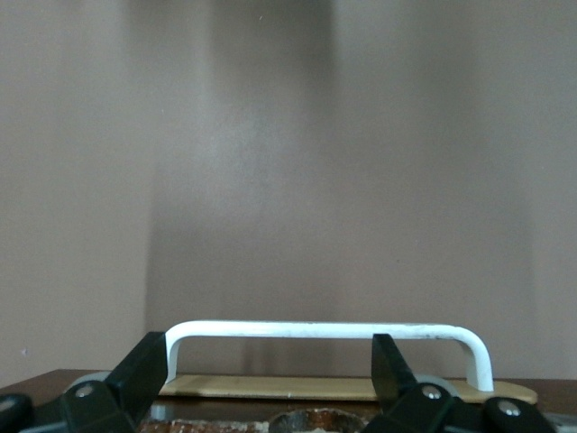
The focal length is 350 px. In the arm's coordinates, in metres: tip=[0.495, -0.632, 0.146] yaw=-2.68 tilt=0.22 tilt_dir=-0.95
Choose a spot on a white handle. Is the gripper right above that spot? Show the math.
White handle: pixel (480, 373)
Spot straight below the gripper: (286, 311)
Offset right in the image ≈ 0.115 m
Offset up in the image ≈ -0.023 m
Image right, in the arm's axes = (cos(yaw), sin(yaw)) = (cos(-2.68), sin(-2.68)) = (-0.895, -0.445)
Image up, in the arm's axes = (-sin(yaw), cos(yaw)) = (0.445, -0.895)
Move = offset right · image right + offset up · image up = 0.115 · (-0.895, -0.445) + (-0.023) · (0.445, -0.895) = (-0.113, -0.031) m
New position = tip + move = (0.495, -0.632) + (-0.113, -0.031) = (0.382, -0.663) m
Distance to move = √((-0.113)² + (-0.031)²) = 0.117 m
Lined up (within 0.02 m)? 0.117 ≥ 0.02, so no
